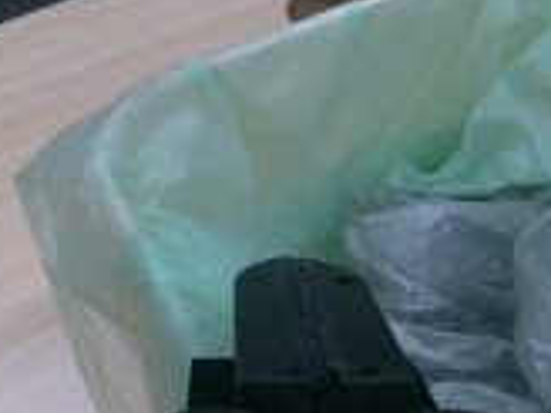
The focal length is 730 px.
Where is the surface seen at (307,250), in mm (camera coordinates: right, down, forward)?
(8, 12, 197)

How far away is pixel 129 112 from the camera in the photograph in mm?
143

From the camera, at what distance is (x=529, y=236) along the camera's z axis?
18.0 cm

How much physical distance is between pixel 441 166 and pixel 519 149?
2.0cm

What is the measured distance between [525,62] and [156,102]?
10.3 centimetres

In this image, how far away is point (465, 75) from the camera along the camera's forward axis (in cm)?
19.6

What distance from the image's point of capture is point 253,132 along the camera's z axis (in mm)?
167

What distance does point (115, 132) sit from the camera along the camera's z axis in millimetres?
139

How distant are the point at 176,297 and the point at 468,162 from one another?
11.6cm

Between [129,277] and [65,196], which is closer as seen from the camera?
[129,277]

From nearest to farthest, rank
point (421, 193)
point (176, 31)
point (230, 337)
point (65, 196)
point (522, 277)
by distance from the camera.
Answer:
point (230, 337)
point (65, 196)
point (522, 277)
point (421, 193)
point (176, 31)

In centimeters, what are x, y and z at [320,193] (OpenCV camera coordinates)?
(1.1, -0.3, 19.2)

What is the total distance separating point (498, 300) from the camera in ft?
0.596

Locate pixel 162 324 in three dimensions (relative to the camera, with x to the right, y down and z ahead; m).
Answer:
(-0.017, 0.017, 0.105)

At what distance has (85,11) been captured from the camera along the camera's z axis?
1.321 feet

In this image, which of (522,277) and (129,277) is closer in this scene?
(129,277)

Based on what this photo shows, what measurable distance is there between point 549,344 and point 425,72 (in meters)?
0.074

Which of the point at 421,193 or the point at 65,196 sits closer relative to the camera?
the point at 65,196

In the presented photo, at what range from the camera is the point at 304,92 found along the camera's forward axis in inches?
6.81

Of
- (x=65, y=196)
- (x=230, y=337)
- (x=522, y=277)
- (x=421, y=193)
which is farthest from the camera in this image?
(x=421, y=193)

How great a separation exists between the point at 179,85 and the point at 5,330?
0.165 meters

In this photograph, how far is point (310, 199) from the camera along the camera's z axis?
19.0cm

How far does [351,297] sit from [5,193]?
0.249m
